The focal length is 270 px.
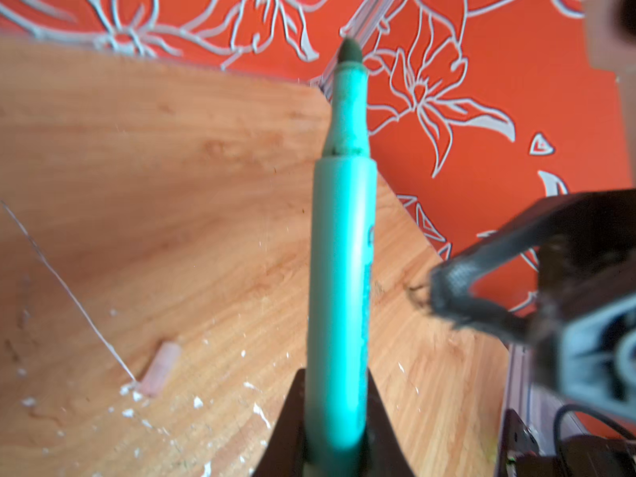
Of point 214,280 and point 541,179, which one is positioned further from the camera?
point 541,179

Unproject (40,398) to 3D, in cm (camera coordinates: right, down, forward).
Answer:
(-17.8, 9.6, 18.2)

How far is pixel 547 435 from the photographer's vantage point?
479mm

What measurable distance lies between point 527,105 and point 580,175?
0.502 ft

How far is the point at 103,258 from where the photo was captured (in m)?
0.237

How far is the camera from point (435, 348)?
0.424 metres

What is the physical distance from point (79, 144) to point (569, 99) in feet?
2.340

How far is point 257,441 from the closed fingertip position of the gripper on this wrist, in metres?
0.188

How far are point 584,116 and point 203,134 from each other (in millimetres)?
626

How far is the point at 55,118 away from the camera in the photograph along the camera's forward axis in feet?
0.884

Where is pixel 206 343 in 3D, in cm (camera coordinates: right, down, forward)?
(-10.0, 8.9, 25.0)

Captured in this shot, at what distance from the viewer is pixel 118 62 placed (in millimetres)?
345

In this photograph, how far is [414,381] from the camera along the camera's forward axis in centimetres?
36.7

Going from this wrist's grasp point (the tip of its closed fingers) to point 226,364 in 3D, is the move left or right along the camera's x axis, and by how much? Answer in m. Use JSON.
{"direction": "left", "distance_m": 0.086}

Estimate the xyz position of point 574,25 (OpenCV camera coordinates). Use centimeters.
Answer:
(42.5, -33.0, 41.5)

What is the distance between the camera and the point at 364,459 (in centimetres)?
7.0

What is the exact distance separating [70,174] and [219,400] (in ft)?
0.770

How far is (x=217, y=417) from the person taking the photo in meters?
0.228

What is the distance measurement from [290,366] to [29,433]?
0.602 feet

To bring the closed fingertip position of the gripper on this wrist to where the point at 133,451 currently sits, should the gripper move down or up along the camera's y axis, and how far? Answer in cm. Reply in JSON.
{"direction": "down", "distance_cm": 8.9}

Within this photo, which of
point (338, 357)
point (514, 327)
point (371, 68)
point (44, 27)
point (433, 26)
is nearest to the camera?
point (338, 357)

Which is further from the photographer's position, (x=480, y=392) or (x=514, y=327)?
(x=480, y=392)

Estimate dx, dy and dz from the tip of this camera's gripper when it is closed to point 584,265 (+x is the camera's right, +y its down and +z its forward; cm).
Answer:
(10.4, -3.8, 0.7)

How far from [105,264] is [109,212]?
5.1 cm

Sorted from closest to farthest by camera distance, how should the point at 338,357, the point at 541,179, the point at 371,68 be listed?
the point at 338,357
the point at 541,179
the point at 371,68

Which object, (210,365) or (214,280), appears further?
(214,280)

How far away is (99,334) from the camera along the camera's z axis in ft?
0.697
